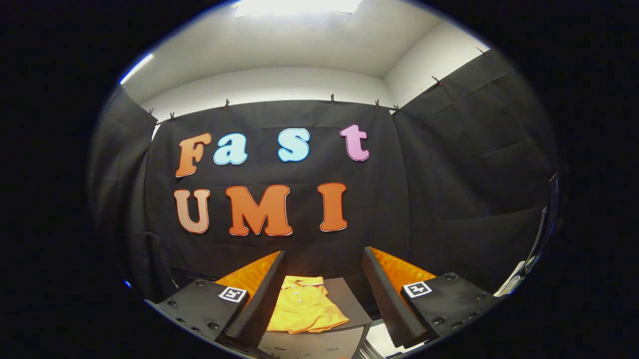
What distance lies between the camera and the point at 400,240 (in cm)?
97.1

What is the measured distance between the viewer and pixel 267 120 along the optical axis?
3.220 ft

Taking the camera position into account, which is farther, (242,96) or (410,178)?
(242,96)

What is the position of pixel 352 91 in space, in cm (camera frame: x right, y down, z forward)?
(38.7, -140.3, 182.6)

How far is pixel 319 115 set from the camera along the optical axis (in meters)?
1.066

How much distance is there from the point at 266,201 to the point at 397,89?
7.626 feet

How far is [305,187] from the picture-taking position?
0.934 meters

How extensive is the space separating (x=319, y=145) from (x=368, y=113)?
21.23 inches

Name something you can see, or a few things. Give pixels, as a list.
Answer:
- folded yellow-orange shirt (304, 309)

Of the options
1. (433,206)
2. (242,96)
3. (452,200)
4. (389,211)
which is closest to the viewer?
(452,200)

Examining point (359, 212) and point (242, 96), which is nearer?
point (359, 212)

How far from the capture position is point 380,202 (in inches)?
39.32

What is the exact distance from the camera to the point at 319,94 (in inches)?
66.95

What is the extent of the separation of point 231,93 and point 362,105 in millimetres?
1602

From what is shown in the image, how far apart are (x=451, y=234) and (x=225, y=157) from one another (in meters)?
1.488

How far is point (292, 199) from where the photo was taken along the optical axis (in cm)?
91.0

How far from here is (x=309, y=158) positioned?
3.213ft

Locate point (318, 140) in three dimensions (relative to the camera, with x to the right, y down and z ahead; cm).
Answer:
(-3.8, -30.4, 101.5)
